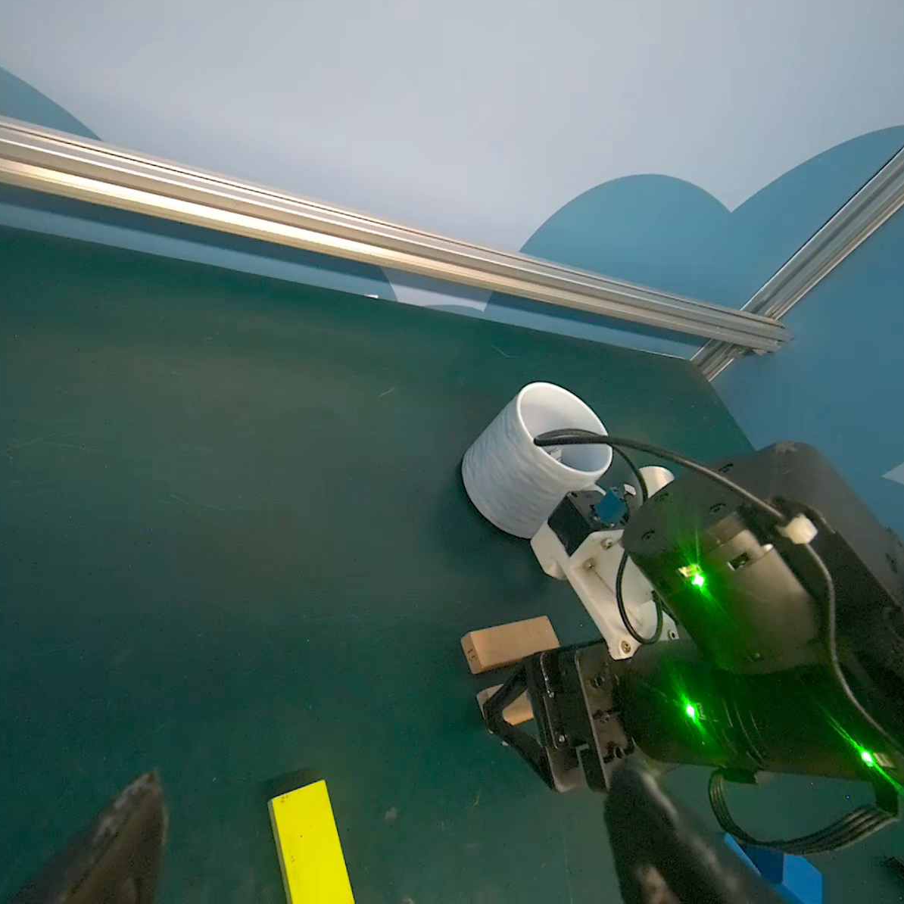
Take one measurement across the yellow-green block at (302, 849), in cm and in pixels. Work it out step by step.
Physical span: about 2.9 cm
Edges: (279, 855), (338, 841)
Apparent span = sqrt((338 - 279)^2 + (855 - 841)^2) = 61 px
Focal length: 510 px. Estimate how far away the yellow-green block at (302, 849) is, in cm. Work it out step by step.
Depth = focal length * physical span / apparent span = 510 * 2.9 / 61 = 24.2 cm
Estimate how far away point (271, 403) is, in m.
0.42
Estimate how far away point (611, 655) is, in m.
0.27
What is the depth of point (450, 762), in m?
0.32
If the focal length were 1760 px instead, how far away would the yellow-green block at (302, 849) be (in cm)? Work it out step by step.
Depth = focal length * physical span / apparent span = 1760 * 2.9 / 61 = 83.7 cm
